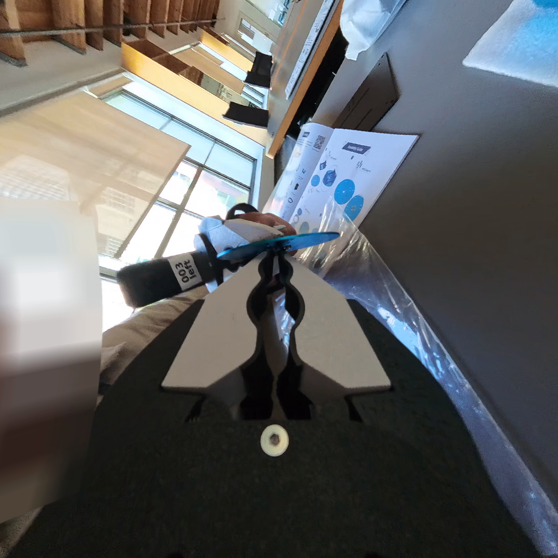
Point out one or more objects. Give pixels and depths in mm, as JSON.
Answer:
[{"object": "disc", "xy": [302, 240], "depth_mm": 135}, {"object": "printed sheet", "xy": [362, 169], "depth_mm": 288}]

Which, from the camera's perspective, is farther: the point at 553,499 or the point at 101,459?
the point at 553,499

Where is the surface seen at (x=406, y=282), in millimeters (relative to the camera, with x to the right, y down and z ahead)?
(99, 2, 182)

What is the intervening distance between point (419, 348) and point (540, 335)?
0.193 feet

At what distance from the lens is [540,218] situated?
12.1cm

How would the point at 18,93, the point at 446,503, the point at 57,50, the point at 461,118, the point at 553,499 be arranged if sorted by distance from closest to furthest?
the point at 446,503 < the point at 553,499 < the point at 461,118 < the point at 18,93 < the point at 57,50

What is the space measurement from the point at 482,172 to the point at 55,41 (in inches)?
211.80

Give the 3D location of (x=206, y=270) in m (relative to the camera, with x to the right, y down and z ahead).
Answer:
(-0.081, -0.009, 0.261)

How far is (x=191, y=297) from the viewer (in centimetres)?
48.4

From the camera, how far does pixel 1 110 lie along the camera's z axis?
2121mm

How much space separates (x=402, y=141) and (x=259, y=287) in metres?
0.236

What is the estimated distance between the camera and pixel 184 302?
474 millimetres

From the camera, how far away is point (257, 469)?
45 millimetres

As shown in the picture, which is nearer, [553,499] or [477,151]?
[553,499]

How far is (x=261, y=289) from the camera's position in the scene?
0.104 meters

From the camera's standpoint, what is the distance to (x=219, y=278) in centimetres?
24.4

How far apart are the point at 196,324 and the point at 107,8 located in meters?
6.238

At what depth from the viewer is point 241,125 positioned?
4.309 meters
